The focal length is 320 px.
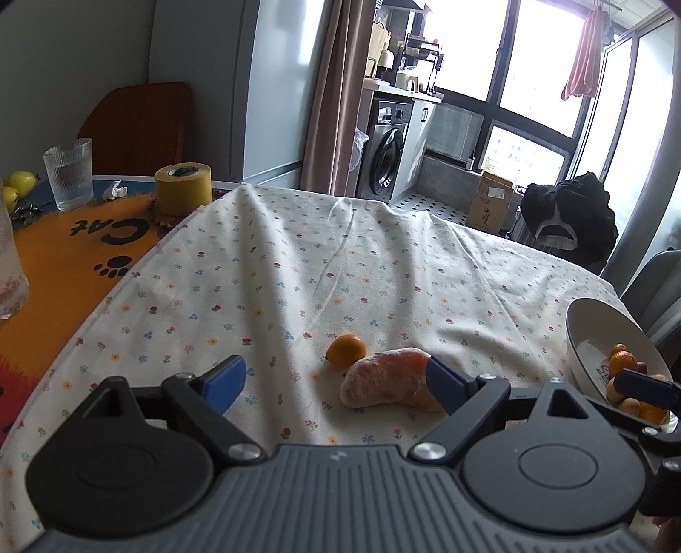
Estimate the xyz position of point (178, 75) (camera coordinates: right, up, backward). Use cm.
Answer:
(-51.9, 68.5, -77.3)

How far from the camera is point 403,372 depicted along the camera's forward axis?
0.695 ft

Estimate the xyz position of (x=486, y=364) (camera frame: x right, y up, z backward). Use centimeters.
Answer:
(13.3, -7.2, -25.3)

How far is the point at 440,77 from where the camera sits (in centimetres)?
224.4

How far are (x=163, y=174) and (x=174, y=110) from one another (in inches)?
23.65

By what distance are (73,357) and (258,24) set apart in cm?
86.7

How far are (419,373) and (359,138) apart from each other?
4.407 feet

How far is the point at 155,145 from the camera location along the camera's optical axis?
0.760 metres

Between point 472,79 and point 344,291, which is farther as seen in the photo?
point 472,79

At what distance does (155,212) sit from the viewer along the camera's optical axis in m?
0.372

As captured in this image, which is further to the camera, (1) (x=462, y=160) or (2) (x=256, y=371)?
(1) (x=462, y=160)

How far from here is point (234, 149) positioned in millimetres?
830

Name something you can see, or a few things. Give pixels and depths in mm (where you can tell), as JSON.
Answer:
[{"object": "orange mat", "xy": [64, 255]}, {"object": "grey chair", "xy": [656, 289]}, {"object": "yellow tape roll", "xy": [183, 187], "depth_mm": 357}, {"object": "white bowl", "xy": [585, 323], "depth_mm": 293}, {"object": "small orange kumquat", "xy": [346, 348], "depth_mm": 223}, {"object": "peeled pomelo wedge", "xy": [390, 378], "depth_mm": 209}]

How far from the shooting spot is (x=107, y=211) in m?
0.362

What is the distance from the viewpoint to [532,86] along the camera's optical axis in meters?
1.849

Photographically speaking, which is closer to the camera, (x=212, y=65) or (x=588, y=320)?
(x=588, y=320)

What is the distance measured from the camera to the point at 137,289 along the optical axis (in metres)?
0.244

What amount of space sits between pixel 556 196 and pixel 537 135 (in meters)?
1.604
